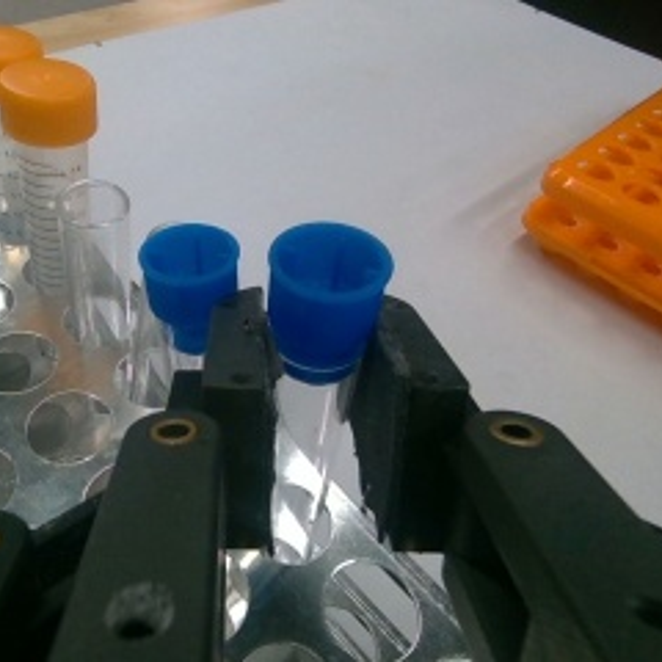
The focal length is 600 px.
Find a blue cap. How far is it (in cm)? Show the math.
Location: (332, 268)
Edge pixels: (295, 376), (343, 223)
Size in the image = √((343 - 295)² + (376 - 223)²) = 160 px
Real size ≈ 2.5 cm
Distance from the camera = focal length · real size / size in the image = 600 · 2.5 / 160 = 9.4 cm
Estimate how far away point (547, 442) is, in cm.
7.1
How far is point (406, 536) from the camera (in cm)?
8.6
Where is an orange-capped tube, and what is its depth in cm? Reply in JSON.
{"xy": [48, 106], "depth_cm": 12.5}
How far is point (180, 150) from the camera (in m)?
0.348
